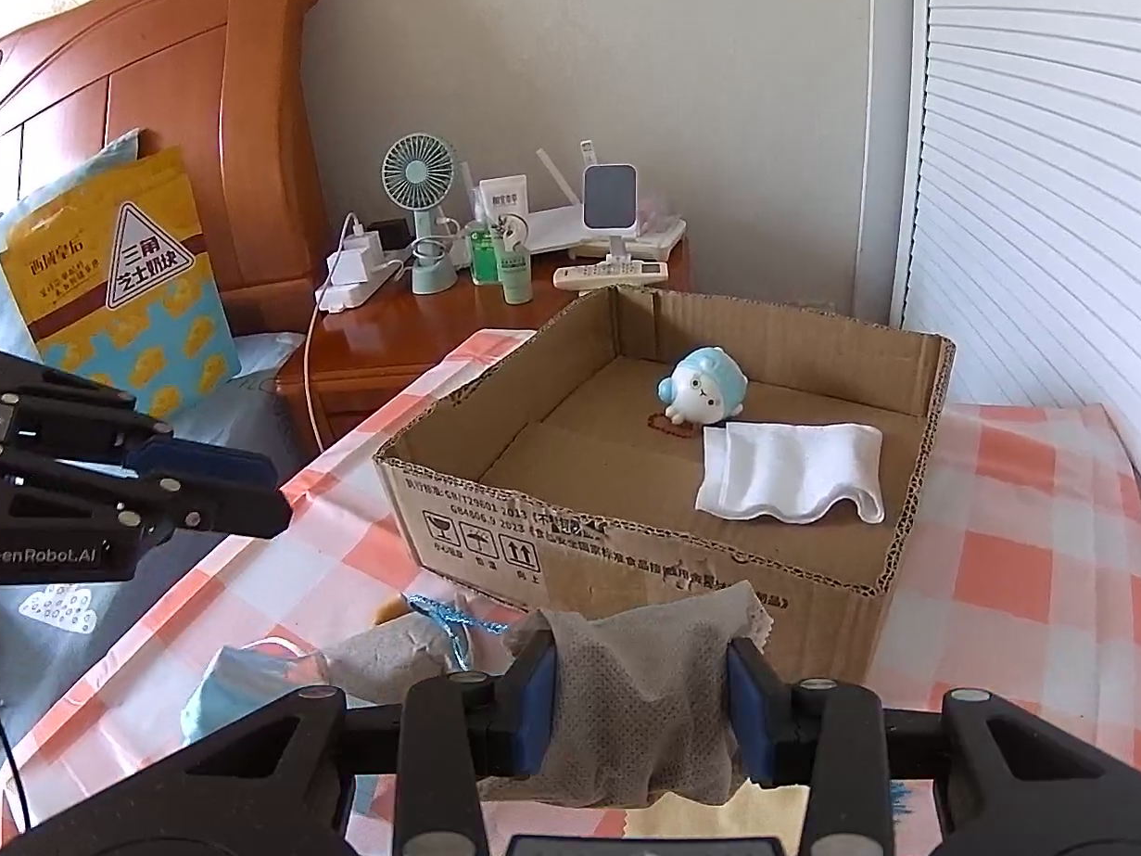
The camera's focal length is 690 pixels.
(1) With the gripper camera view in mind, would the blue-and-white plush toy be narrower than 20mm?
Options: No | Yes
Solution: No
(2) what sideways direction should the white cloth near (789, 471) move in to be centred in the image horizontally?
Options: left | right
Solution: left
